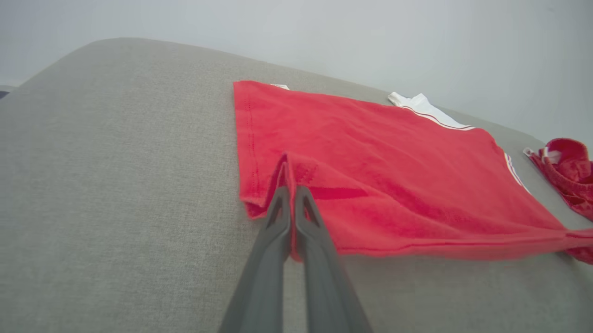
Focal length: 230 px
Is point (442, 78) more distant from the camera than 500 millimeters?
(A) No
(B) Yes
=> B
Of point (488, 155) and point (476, 98), which sits deeper in the scene?
(A) point (476, 98)
(B) point (488, 155)
=> A
What's the depth of point (397, 136) in this frame?
(A) 478 millimeters
(B) 314 millimeters
=> B
How far into the scene is point (265, 55), counting from the camera?
(A) 378 millimeters
(B) 869 millimeters
(C) 573 millimeters
=> C
Point (265, 55) from point (488, 155), distance?
(A) 242 millimeters
(B) 355 millimeters
(C) 521 millimeters
=> C
Depth reading at point (496, 148)?
(A) 364 millimeters
(B) 198 millimeters
=> A
i need the depth for point (390, 38)
(A) 548 millimeters
(B) 958 millimeters
=> A
Estimate how far point (496, 148) lies from point (476, 98) in the physical scene.
(A) 228 millimeters
(B) 424 millimeters
=> B
